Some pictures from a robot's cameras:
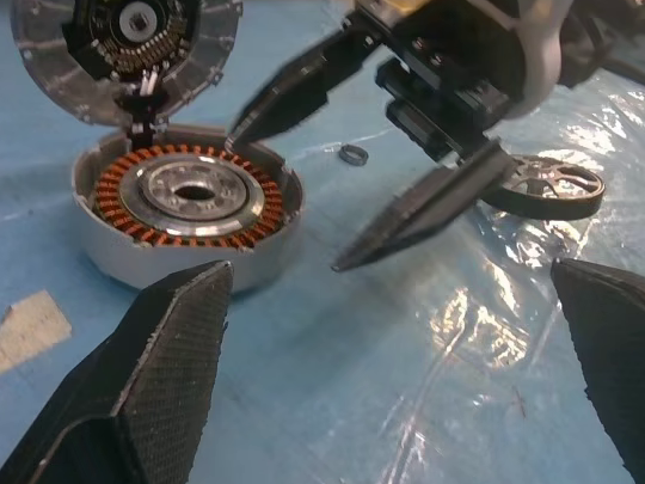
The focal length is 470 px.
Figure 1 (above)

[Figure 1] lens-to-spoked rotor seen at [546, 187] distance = 11.6 in
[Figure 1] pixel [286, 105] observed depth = 7.1 in
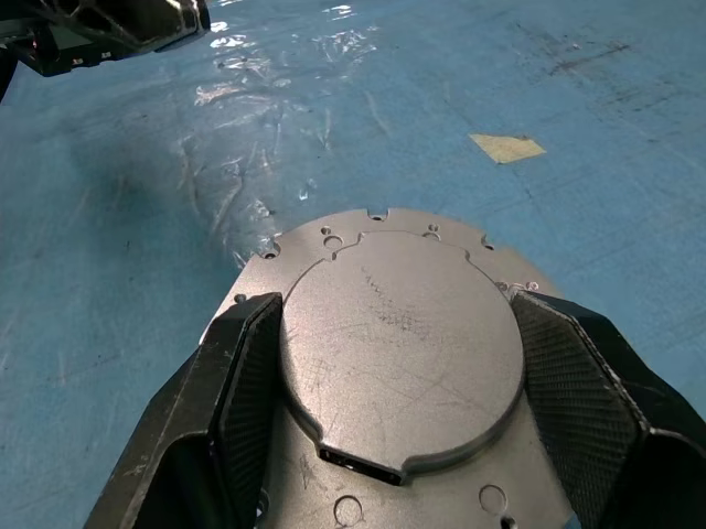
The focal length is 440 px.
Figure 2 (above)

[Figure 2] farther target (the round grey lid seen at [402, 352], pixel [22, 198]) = pixel [22, 198]
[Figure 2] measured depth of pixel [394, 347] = 3.6 in
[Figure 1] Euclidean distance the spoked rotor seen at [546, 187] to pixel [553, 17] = 6.3 in
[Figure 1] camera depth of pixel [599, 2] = 5.9 in
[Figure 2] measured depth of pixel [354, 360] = 3.5 in
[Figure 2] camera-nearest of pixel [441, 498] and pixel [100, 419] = pixel [441, 498]
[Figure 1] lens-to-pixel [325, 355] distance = 7.1 in
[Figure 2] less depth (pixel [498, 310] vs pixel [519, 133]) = pixel [498, 310]
